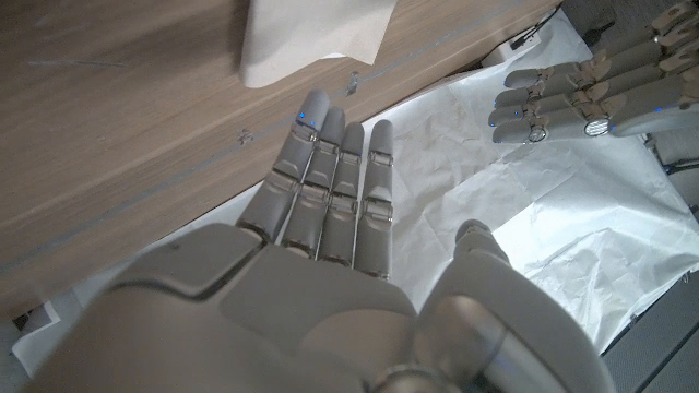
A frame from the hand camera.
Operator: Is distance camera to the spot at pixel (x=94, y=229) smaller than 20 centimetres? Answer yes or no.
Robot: No.
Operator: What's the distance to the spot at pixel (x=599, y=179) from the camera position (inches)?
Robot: Roughly 26.2 inches from the viewpoint.
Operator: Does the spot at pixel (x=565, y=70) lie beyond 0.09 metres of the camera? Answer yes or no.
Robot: Yes.
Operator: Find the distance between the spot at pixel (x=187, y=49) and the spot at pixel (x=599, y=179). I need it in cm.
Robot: Approximately 93.1 centimetres.
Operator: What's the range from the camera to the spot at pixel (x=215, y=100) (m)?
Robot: 0.228 metres or so.
